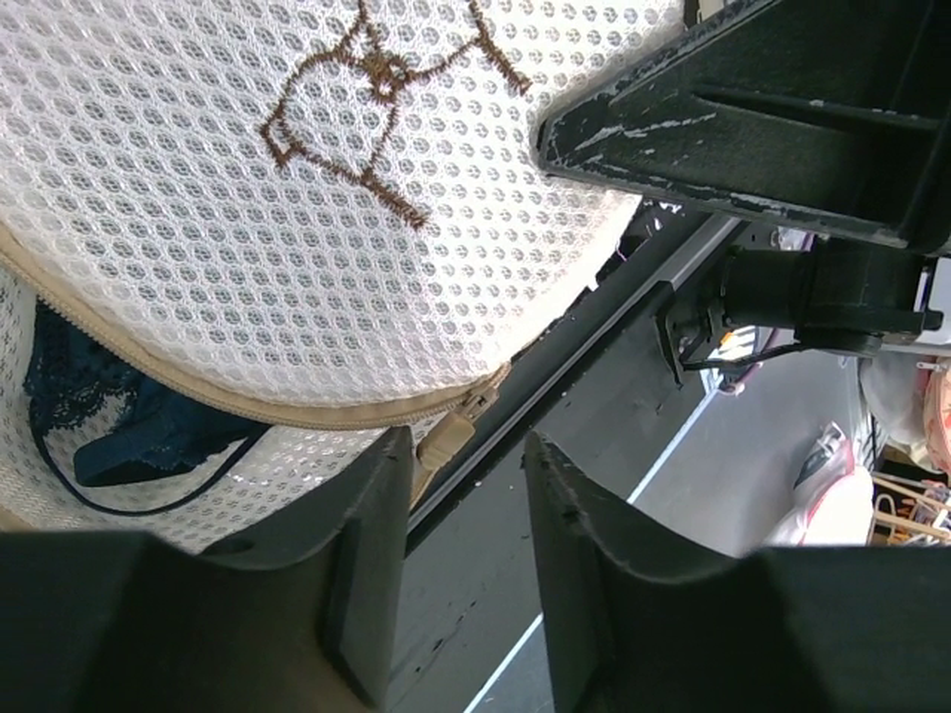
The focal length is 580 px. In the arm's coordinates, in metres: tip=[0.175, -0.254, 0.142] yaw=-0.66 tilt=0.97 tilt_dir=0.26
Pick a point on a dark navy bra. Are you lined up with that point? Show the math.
Dark navy bra: at (82, 409)
Going straight down, the gripper lands at: (462, 434)
Offset right in the picture: about -0.068 m
Offset up in the picture: about -0.005 m, ignoring height (the point only appears above the landing spot because of the viewpoint)
Picture right, in the arm's axes = (cos(yaw), sin(yaw)) = (cos(-0.66), sin(-0.66)) = (0.790, -0.613)
Picture up, in the arm's axes = (-sin(yaw), cos(yaw)) = (0.613, 0.790)
Move = offset right * picture right + offset up * picture up = -0.068 * (0.790, -0.613) + (-0.005) * (0.613, 0.790) = (-0.057, 0.038) m
Goal = tip + move = (0.175, -0.254) + (-0.057, 0.038) = (0.118, -0.216) m
Distance to move = sqrt((-0.057)^2 + 0.038^2) = 0.069 m
Lined up (within 0.02 m)? 0.069 >= 0.02, so no
